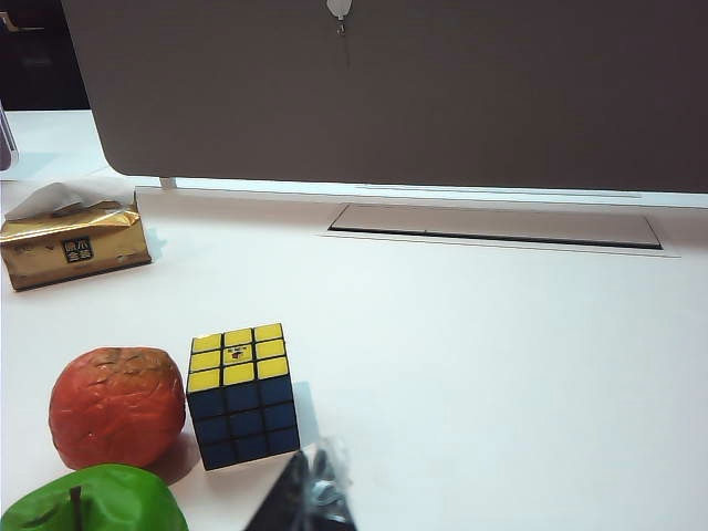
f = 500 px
Measured from the camera, point [563, 351] is 38.1 cm away.
Measured from the camera, point [146, 79] is 72.7 cm away.
Measured from the camera, point [482, 281] is 48.6 cm away.
